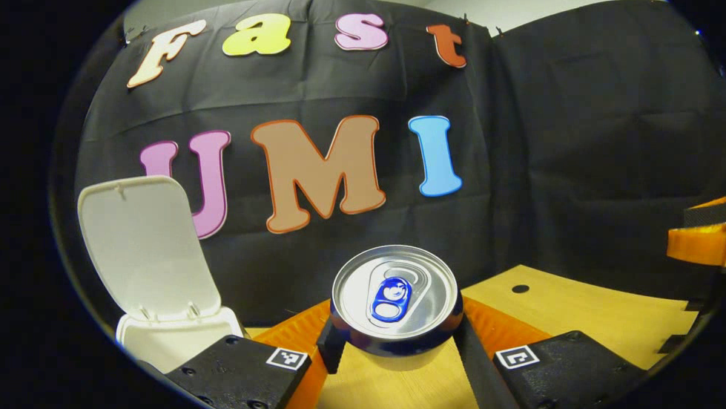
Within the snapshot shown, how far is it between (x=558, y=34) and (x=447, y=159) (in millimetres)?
833

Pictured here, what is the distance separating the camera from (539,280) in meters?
0.52

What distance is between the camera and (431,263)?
107 mm

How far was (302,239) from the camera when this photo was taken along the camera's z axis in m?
0.58

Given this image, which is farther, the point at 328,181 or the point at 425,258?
the point at 328,181

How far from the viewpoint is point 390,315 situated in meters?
0.09

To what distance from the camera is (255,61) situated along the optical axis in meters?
0.51

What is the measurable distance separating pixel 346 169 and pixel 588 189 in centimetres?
74.7

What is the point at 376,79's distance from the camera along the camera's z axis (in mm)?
583

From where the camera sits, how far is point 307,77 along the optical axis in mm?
558

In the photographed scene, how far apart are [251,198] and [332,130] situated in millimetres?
284

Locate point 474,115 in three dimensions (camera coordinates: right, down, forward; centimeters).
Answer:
(35.3, -32.4, 63.9)

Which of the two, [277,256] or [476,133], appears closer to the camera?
[277,256]

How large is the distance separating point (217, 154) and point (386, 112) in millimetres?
471

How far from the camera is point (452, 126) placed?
638 millimetres

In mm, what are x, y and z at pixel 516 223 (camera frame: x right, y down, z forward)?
(527, 88, 688)

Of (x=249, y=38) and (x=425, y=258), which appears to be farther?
(x=249, y=38)
